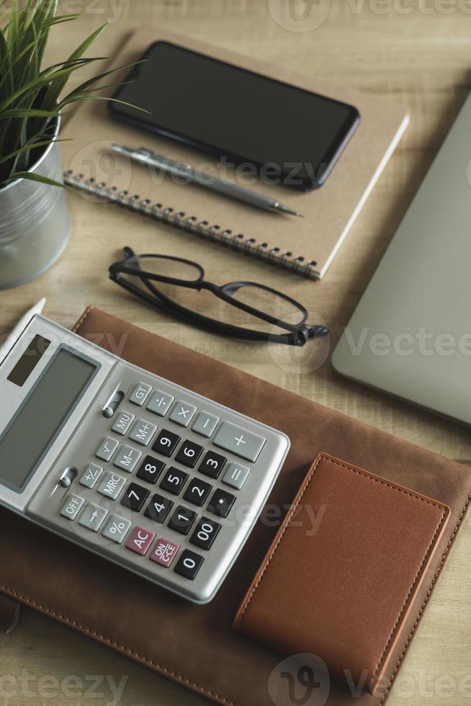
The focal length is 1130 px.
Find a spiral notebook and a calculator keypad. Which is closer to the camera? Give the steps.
Spiral notebook: at (222, 212), depth ≈ 68.5 cm
Calculator keypad: at (163, 483), depth ≈ 58.1 cm
Compare the depths: 58.1 < 68.5
Closer to the camera: calculator keypad
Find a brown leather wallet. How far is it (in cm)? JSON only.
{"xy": [344, 570], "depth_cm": 55.9}
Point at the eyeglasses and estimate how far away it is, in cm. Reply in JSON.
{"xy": [224, 292], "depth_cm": 66.0}
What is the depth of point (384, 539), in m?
0.56
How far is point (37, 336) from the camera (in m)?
0.61
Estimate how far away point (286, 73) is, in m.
0.73
